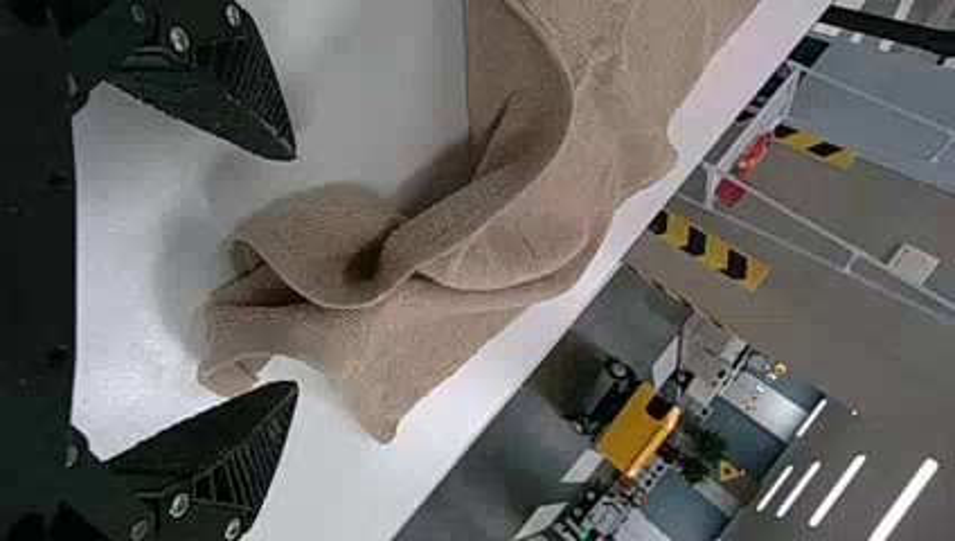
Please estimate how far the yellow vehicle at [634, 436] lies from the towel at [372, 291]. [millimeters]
Somewhere around 4379 mm.
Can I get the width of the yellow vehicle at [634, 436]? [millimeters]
It's about 430 mm across.
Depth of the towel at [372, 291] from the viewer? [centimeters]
Somewhere near 25 cm.
